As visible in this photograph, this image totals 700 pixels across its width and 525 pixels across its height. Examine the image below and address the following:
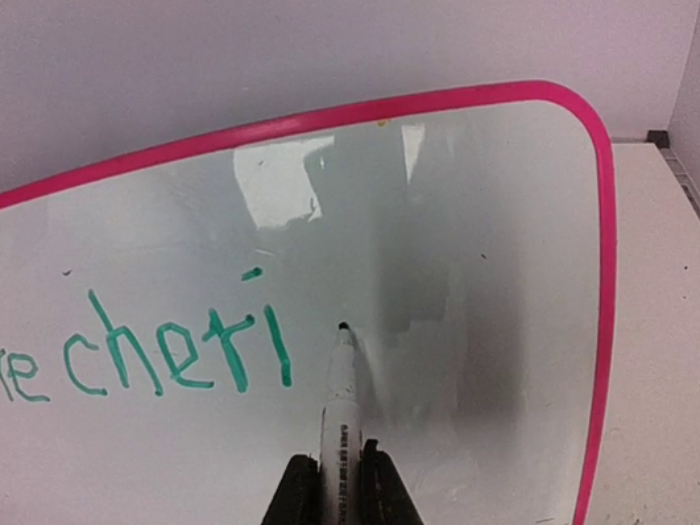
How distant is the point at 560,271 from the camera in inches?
5.27

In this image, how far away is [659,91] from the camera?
1.473 feet

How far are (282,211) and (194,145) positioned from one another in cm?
3.4

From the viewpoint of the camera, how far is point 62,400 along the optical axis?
0.16 meters

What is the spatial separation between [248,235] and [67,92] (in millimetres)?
571

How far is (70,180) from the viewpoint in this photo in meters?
0.13

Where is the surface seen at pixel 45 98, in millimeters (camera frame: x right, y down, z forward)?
(-438, -233, 523)

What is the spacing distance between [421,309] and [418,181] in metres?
0.04

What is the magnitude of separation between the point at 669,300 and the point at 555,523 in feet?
0.87

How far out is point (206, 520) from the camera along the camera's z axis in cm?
17.5

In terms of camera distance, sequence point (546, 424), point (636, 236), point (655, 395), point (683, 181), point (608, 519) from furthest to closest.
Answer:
point (683, 181), point (636, 236), point (655, 395), point (608, 519), point (546, 424)

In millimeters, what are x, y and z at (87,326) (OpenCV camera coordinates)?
(-97, 25, 149)

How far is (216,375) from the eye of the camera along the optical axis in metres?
0.15

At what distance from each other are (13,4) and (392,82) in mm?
500

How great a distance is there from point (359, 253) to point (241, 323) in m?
0.04

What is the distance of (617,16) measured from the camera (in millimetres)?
388

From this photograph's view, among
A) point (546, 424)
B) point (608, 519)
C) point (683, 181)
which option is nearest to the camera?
point (546, 424)

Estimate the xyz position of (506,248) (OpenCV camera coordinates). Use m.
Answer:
(0.048, -0.004, 0.133)

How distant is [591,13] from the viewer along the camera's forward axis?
39.3 cm

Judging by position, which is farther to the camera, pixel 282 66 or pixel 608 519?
pixel 282 66

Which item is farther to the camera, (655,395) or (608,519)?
(655,395)

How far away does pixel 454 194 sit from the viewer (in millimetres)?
129
